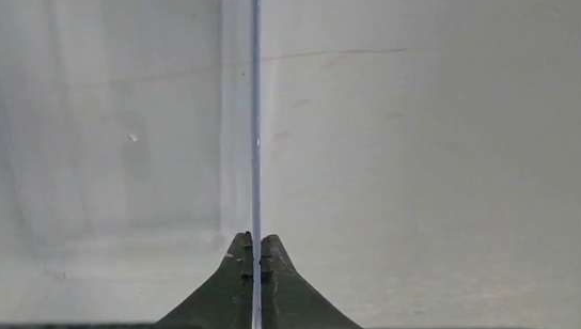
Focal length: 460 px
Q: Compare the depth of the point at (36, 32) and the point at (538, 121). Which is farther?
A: point at (538, 121)
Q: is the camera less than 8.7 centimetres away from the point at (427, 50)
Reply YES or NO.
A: NO
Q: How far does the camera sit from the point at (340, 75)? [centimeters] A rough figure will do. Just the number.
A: 18
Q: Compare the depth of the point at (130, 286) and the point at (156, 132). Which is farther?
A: point at (130, 286)
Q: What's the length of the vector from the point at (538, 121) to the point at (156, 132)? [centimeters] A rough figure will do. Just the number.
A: 16
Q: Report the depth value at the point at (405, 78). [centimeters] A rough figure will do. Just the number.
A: 18
